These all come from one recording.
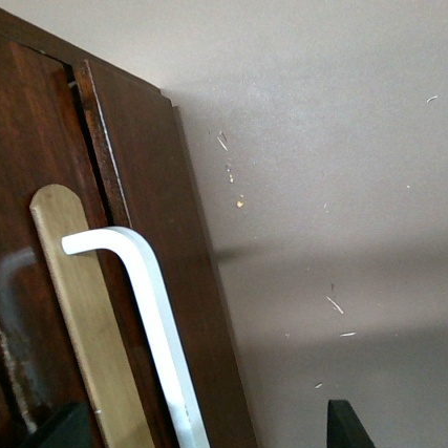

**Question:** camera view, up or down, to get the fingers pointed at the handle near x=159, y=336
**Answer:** up

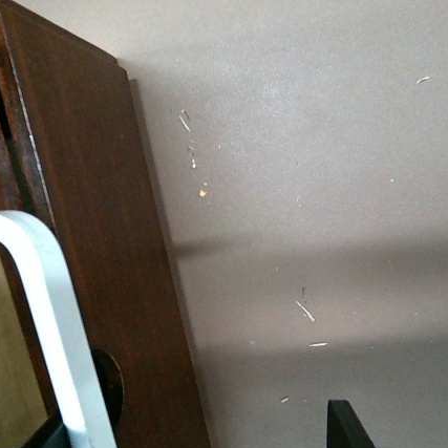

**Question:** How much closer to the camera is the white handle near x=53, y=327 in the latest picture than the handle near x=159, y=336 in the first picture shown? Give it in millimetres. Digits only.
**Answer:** 35

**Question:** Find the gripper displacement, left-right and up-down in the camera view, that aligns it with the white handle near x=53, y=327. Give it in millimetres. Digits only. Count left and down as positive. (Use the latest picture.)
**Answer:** (42, -46)

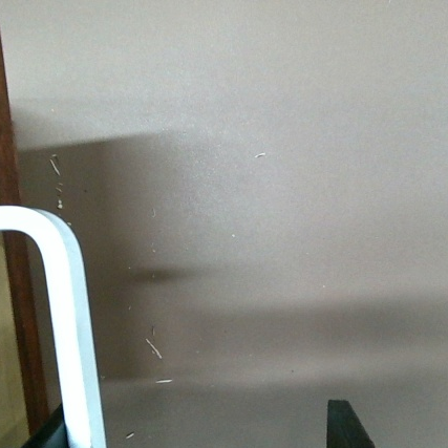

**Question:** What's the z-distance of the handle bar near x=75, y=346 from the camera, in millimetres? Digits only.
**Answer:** 127

